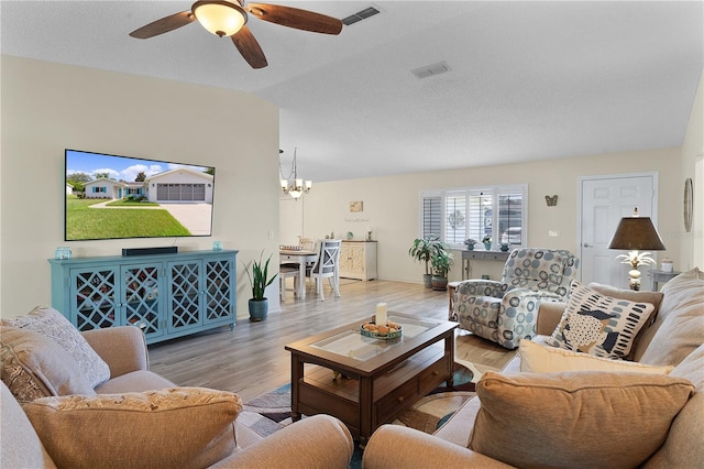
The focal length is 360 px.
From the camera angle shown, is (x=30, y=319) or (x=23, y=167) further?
(x=23, y=167)

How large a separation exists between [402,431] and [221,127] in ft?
13.3

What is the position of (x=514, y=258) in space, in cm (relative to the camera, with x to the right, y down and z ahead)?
(188, 27, 419)

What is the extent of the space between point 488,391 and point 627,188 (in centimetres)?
624

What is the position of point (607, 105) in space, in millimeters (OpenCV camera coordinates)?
(2984, -1508, 4227)

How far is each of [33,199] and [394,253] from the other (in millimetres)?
6222

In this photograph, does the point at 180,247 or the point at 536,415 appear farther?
the point at 180,247

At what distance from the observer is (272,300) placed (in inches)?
190

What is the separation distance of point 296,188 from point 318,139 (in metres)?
0.91

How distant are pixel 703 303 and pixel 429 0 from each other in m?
2.38

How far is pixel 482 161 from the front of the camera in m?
6.56

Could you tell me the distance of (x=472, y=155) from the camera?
628 cm

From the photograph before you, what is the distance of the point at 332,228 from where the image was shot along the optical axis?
9258 mm

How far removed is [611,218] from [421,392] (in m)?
5.08

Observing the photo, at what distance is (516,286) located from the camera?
13.1ft

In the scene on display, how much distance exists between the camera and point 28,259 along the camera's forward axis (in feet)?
10.2

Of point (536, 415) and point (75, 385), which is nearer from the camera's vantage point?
point (536, 415)

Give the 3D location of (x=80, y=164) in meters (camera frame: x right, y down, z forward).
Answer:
(-2.47, -0.64, 3.30)

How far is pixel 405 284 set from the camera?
745 cm

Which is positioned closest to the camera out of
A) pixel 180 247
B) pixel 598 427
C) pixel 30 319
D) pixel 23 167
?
pixel 598 427

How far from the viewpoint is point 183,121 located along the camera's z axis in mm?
3977

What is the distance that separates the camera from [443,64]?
351 centimetres

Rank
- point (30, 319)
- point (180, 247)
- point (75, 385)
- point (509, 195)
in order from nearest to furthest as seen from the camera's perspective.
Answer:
point (75, 385) → point (30, 319) → point (180, 247) → point (509, 195)
